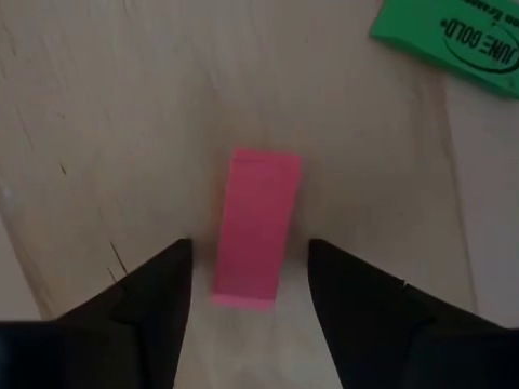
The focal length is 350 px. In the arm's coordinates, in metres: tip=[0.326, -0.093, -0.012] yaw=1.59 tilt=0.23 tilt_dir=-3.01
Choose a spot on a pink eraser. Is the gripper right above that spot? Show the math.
Pink eraser: at (254, 228)
Spot straight below the gripper: (256, 258)
Offset right in the image: about -0.001 m
Offset up in the image: about 0.011 m
Image right, in the arm's axes = (cos(yaw), sin(yaw)) = (cos(1.59), sin(1.59)) = (-0.019, 1.000)
Image up, in the arm's axes = (-sin(yaw), cos(yaw)) = (-1.000, -0.019)
Move = offset right * image right + offset up * image up = -0.001 * (-0.019, 1.000) + 0.011 * (-1.000, -0.019) = (-0.011, -0.001) m
Target = tip + move = (0.326, -0.093) + (-0.011, -0.001) = (0.315, -0.094) m
Distance to move = sqrt((-0.011)^2 + (-0.001)^2) = 0.011 m
Lined up (within 0.02 m)? 0.011 < 0.02, so yes
